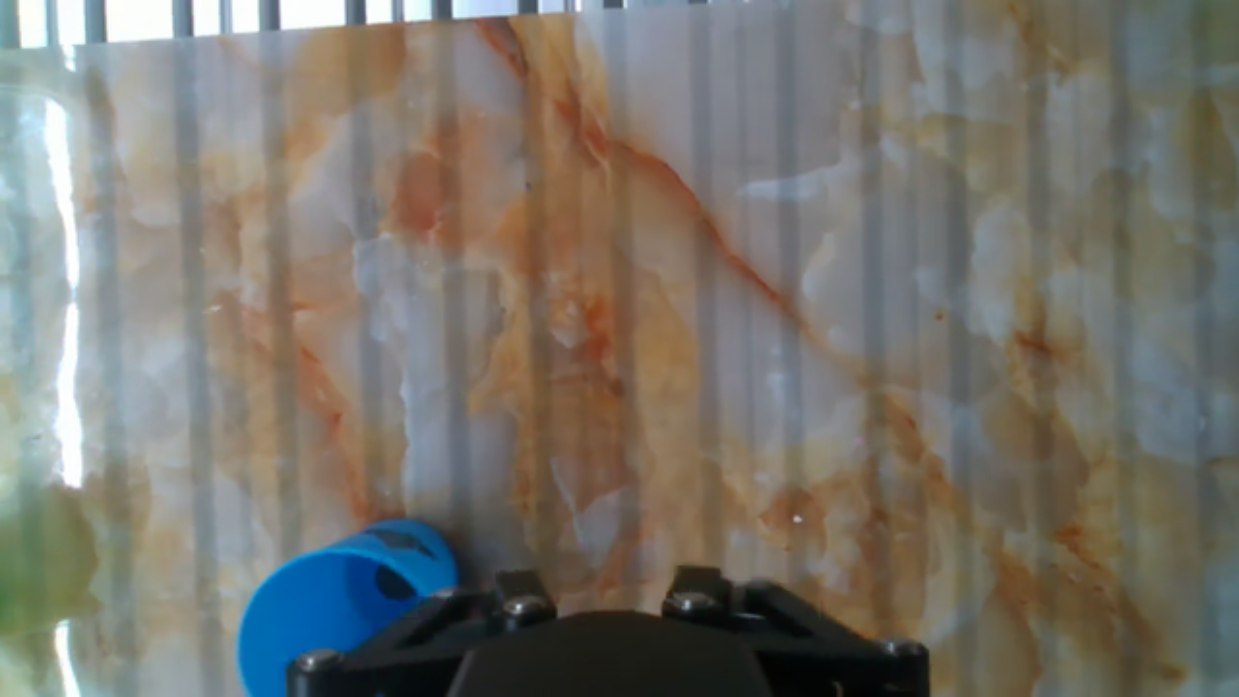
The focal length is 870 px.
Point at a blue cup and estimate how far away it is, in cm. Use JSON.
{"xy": [347, 605], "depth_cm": 39.8}
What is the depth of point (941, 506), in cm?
42.0
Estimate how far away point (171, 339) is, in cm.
40.7
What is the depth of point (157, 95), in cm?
40.4
